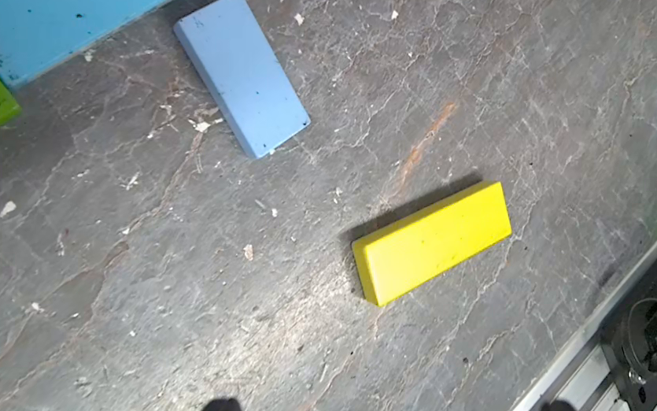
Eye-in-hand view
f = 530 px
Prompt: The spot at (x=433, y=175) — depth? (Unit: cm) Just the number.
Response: 27.6

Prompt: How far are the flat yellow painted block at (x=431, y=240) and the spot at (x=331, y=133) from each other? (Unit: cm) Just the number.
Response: 7.0

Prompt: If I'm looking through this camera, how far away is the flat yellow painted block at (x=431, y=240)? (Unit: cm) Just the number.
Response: 26.0

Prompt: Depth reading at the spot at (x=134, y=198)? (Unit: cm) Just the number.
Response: 21.7

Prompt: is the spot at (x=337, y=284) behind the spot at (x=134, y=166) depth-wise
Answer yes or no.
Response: yes

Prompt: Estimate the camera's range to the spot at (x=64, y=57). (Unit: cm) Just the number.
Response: 19.1

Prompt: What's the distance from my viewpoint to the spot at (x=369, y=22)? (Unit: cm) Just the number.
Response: 25.3

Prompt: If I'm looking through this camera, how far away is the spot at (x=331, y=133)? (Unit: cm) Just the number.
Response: 24.9

